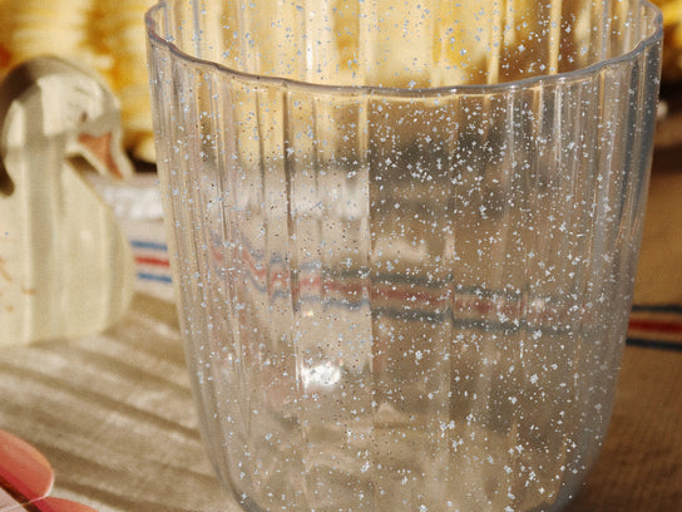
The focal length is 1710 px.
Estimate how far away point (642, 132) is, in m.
0.275
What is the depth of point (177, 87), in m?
0.272
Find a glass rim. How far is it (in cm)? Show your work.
Position in the image: (404, 89)
Edges: (148, 25), (660, 33)
Size in pixels = √((660 - 148)² + (33 - 25)²) = 512 px
Actual size ≈ 7.8 cm
Distance from the camera = focal length · actual size / size in pixels = 1710 · 7.8 / 512 = 26.1 cm
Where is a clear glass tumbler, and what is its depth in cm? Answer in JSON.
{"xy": [403, 235], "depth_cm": 26.9}
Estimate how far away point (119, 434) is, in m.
0.329
